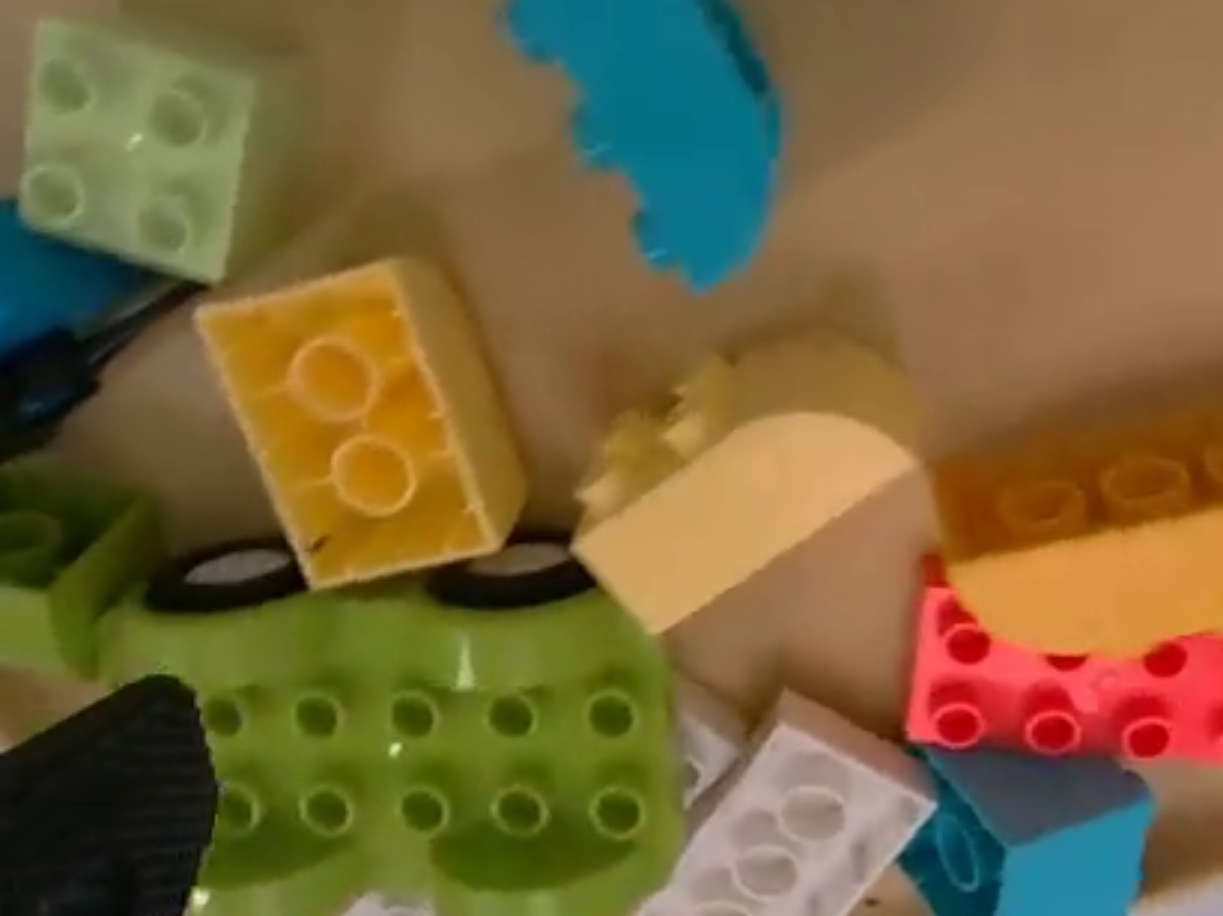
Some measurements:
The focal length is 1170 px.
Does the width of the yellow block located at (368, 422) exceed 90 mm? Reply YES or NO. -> NO
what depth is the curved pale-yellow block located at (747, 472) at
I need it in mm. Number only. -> 163
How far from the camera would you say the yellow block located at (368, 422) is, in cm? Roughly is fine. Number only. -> 18
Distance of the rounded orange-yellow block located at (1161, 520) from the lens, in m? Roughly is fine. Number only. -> 0.16
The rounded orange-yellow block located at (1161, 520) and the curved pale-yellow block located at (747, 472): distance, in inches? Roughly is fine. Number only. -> 2
